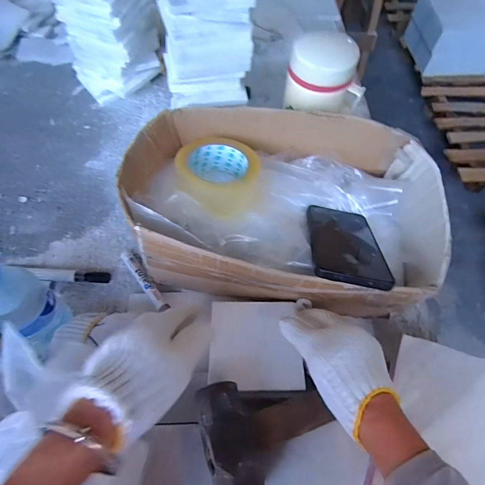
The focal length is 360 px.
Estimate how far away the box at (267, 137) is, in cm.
47.1
